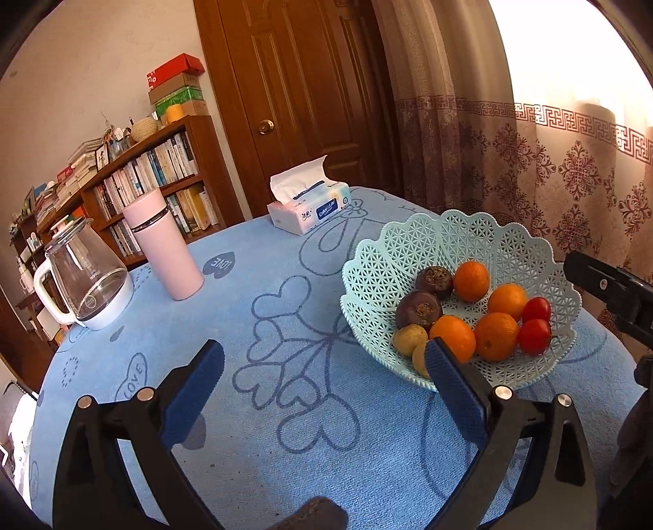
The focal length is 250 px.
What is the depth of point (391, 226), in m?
0.264
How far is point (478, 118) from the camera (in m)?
0.595
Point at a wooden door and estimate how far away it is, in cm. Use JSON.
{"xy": [302, 94], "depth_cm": 94.9}
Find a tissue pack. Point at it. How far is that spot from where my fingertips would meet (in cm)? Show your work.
Where the fingertips would meet: pixel (323, 334), depth ≈ 13.1 cm
Tissue pack: pixel (310, 208), depth ≈ 40.3 cm
Forward = object depth - fingertip depth = 40.3 - 13.1 = 27.2 cm
Right of the fingertips ≈ -2.2 cm
Down from the fingertips ≈ -13.4 cm
Straight-line distance = √(forward² + right² + down²) = √(27.2² + (-2.2)² + (-13.4)²) = 30.4 cm
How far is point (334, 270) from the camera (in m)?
0.311
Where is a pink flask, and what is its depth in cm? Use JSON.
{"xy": [163, 245], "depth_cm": 29.2}
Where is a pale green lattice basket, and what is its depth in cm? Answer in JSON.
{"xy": [429, 245], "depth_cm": 26.9}
